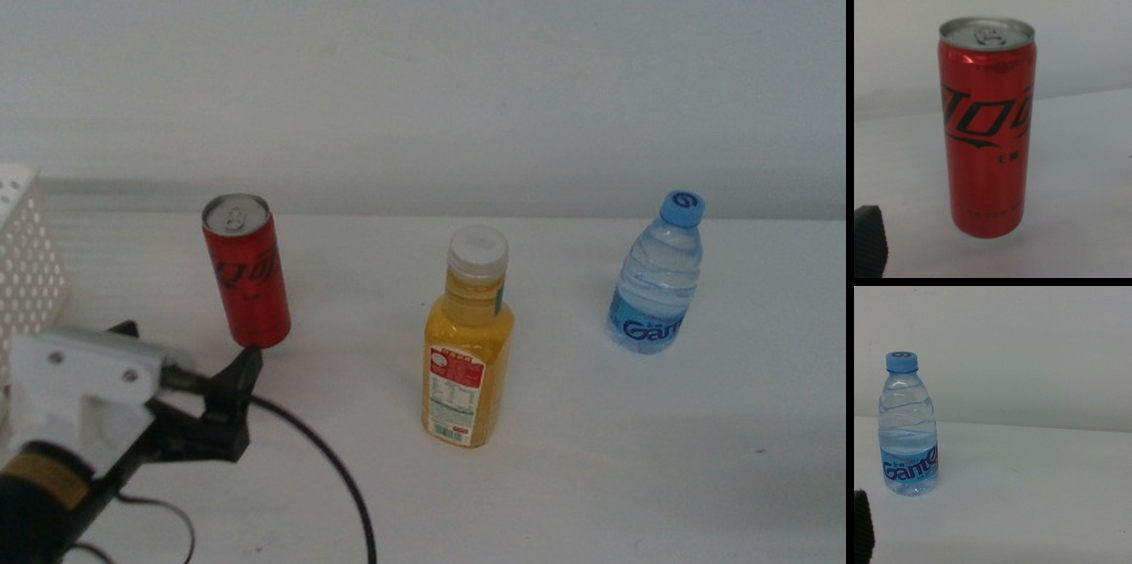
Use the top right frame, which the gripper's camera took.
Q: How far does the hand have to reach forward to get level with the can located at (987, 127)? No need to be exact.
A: Roughly 0.09 meters
